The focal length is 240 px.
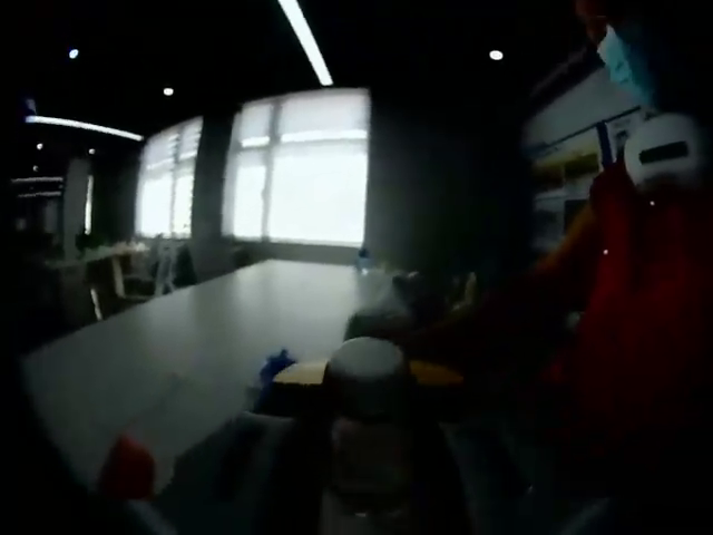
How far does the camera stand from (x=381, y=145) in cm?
216.4

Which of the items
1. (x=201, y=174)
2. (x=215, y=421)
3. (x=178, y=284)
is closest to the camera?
(x=215, y=421)

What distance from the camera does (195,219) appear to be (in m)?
2.505

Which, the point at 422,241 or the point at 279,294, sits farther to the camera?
the point at 422,241

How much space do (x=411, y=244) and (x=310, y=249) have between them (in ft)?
3.430

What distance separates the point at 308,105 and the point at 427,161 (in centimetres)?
150.9

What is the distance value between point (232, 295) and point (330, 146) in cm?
191.0

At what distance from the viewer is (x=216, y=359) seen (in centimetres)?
50.1

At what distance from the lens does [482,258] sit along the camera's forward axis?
2152 mm

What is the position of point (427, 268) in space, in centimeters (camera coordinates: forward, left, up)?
(229.1, -60.3, -6.6)

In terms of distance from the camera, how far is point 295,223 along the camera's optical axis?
2440 millimetres

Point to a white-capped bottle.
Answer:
[365,429]

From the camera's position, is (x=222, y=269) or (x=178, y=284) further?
(x=178, y=284)

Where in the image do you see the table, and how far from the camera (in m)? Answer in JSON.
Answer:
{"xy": [189, 346], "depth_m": 0.523}

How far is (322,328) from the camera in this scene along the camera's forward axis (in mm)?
791

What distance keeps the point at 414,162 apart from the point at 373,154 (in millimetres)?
416

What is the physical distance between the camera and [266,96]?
2.197 m

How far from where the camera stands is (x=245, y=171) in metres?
2.420

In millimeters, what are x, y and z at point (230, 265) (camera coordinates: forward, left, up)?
(1551, 1010, -33)
